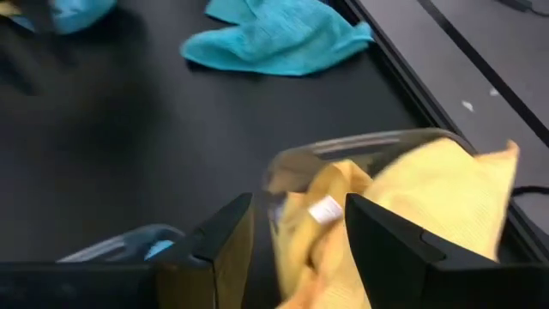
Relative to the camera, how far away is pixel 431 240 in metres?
0.07

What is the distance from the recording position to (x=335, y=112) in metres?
0.35

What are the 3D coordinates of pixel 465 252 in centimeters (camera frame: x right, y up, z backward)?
(4.3, -2.2, -6.3)

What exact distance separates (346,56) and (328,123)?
0.11 metres

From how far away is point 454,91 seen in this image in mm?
1384

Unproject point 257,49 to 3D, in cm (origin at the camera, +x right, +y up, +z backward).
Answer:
(-2.3, 13.4, -34.9)

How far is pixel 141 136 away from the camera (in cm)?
33.0

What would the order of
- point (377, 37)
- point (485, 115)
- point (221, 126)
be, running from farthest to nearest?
1. point (485, 115)
2. point (377, 37)
3. point (221, 126)

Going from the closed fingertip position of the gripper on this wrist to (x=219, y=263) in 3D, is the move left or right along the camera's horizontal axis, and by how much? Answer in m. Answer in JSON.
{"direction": "left", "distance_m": 0.023}

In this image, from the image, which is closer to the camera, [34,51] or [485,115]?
[34,51]

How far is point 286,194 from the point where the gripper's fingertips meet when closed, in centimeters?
19.0

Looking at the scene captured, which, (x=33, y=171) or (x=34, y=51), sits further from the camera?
(x=34, y=51)

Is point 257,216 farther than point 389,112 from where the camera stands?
No

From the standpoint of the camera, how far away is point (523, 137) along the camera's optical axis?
1.30 metres

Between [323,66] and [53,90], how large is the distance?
348 millimetres

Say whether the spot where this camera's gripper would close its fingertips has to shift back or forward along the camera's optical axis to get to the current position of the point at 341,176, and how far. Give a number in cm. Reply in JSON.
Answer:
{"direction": "forward", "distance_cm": 11.8}

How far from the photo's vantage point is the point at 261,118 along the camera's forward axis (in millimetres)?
344

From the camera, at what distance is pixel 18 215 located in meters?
0.29

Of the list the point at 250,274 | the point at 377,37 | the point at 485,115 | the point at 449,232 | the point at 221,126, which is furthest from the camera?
the point at 485,115

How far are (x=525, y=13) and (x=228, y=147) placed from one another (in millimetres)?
2122

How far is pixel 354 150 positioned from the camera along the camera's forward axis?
0.754 ft

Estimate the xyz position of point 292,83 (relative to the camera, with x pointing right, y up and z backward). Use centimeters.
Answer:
(2.1, 9.4, -36.4)

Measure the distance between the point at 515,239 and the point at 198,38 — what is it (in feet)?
1.40

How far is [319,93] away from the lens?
360mm

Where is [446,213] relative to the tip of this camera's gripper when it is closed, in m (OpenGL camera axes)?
(0.102, -0.019, -0.073)

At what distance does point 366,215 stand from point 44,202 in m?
0.35

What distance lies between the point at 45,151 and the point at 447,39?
1.81 meters
